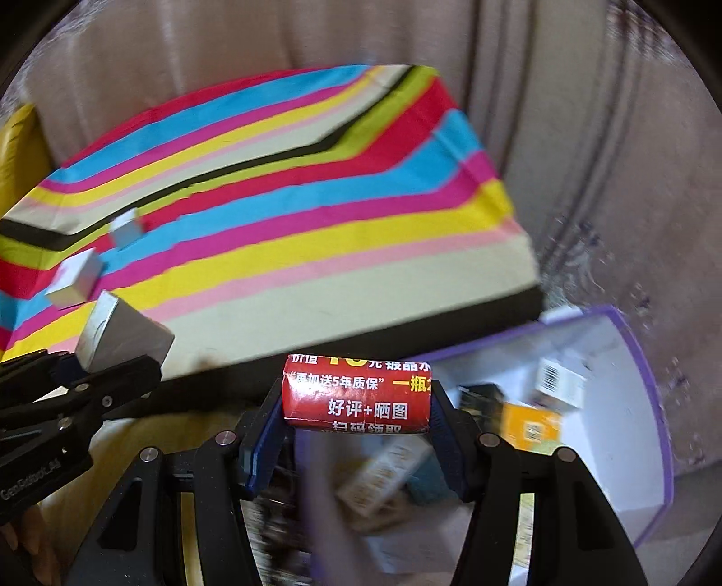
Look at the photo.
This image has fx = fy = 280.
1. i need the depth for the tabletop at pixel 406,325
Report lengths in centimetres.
~20.5 cm.
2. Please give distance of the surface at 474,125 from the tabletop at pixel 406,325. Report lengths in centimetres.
~53.7 cm.
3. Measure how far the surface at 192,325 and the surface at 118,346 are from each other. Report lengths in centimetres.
~12.0 cm.
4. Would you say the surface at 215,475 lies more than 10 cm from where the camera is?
No.
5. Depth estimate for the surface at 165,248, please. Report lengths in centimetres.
~26.7 cm.
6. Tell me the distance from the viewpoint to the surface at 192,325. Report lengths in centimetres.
~20.5 cm.
